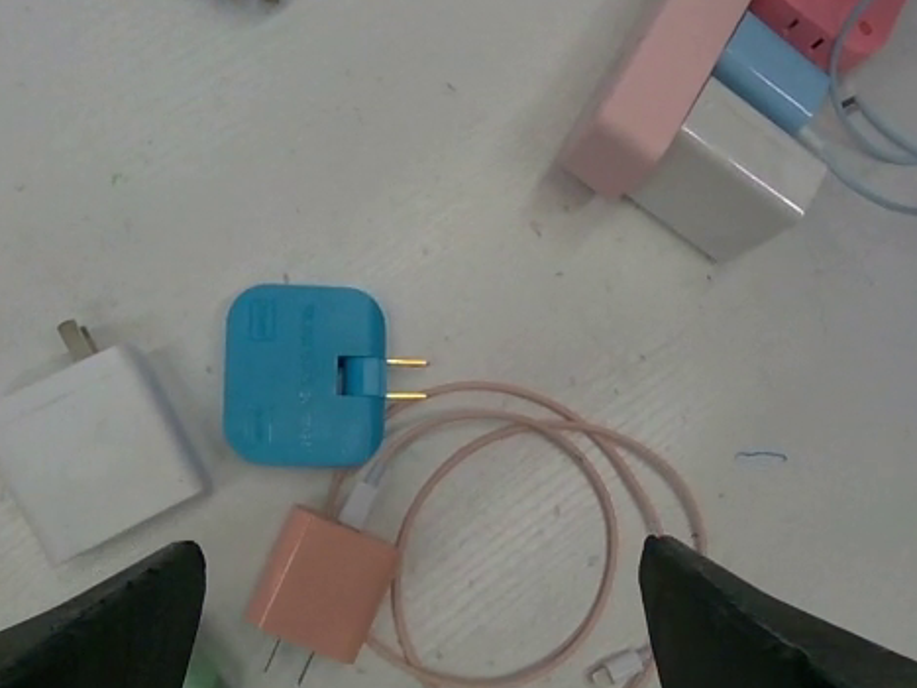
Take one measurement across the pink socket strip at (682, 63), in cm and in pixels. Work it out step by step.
Physical size ≈ 2.7 cm
Opposite edges: (640, 38), (707, 79)
Size in pixels = √((707 − 640)² + (79 − 38)²) = 79 px
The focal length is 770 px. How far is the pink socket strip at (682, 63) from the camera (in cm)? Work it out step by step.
Distance from the camera = focal length × physical size ÷ size in pixels = 770 × 2.7 ÷ 79 = 26.3 cm
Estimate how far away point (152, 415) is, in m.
0.247
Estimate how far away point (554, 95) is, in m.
0.313
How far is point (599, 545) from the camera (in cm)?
30.7
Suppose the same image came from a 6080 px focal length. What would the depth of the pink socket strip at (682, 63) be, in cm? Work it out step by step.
Distance from the camera = focal length × physical size ÷ size in pixels = 6080 × 2.7 ÷ 79 = 207.8 cm
